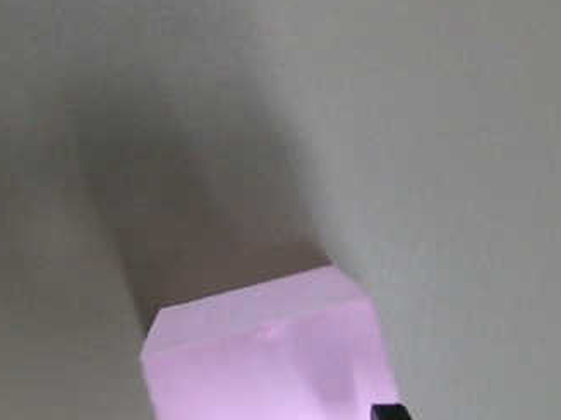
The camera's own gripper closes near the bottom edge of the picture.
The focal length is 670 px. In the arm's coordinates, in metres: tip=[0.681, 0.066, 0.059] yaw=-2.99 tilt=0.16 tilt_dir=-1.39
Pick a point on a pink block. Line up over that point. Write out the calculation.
Pink block: pixel (268, 374)
Spot straight below the gripper: (177, 411)
Gap right in the image ≈ 0.023 m
Gap up in the image ≈ 0.009 m
Image right, in the arm's axes = (cos(yaw), sin(yaw)) = (cos(-2.99), sin(-2.99)) = (-0.989, -0.151)
Image up, in the arm's axes = (-sin(yaw), cos(yaw)) = (0.151, -0.989)
Move = gap right × image right + gap up × image up = 0.023 × (-0.989, -0.151) + 0.009 × (0.151, -0.989) = (-0.021, -0.012) m
Goal = tip + move = (0.681, 0.066) + (-0.021, -0.012) = (0.660, 0.054) m
Distance to move = √((-0.021)² + (-0.012)²) = 0.024 m
Lined up before the move (within 0.02 m)? 0.024 ≥ 0.02, so no
